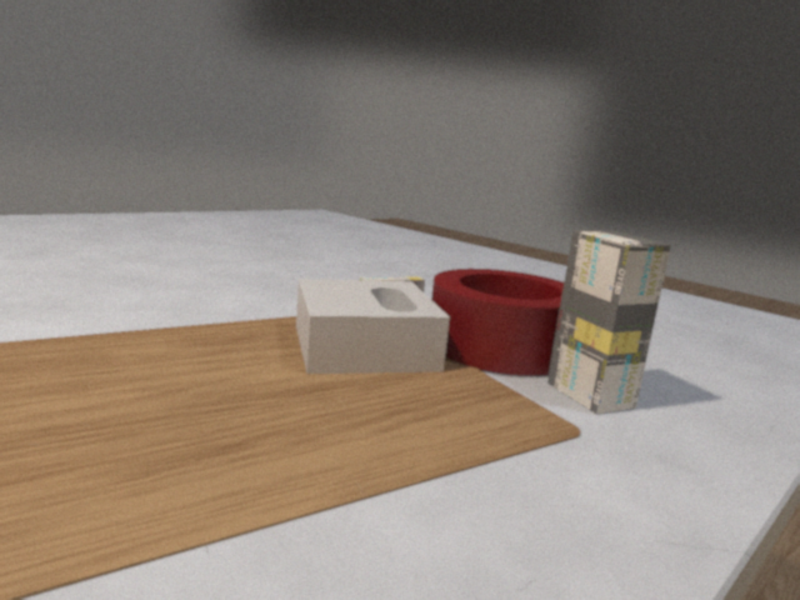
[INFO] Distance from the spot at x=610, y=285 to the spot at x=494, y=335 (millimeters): 85
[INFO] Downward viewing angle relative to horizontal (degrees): 15
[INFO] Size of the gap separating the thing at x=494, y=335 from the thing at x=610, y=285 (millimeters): 9
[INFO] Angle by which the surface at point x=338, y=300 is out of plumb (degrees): 90
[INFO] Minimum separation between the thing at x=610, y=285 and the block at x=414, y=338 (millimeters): 69
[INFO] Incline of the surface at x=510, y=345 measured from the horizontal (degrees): 90
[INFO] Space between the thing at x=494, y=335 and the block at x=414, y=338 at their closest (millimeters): 6
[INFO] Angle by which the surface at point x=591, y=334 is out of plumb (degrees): 0
